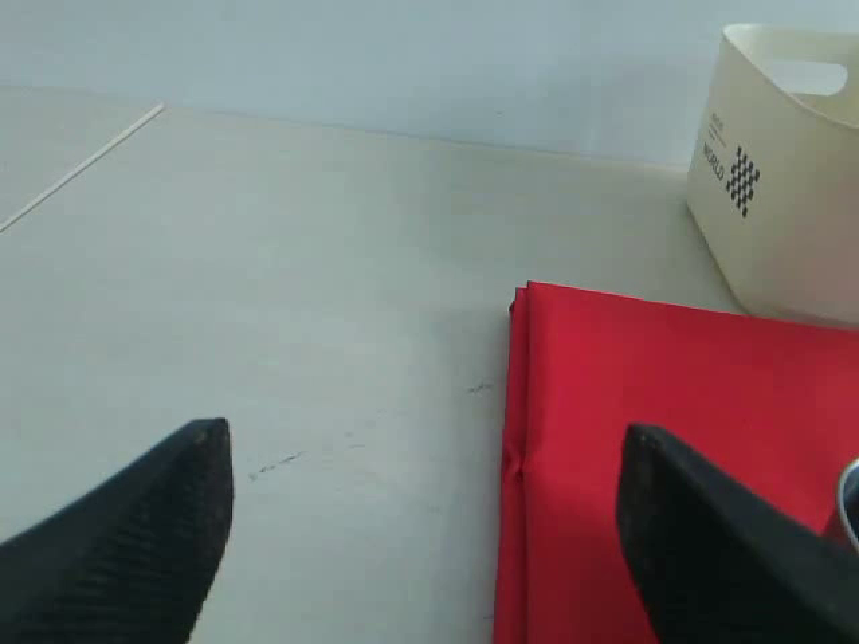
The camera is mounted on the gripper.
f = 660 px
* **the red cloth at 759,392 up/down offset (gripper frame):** down by 105 millimetres
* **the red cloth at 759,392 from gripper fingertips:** 300 millimetres
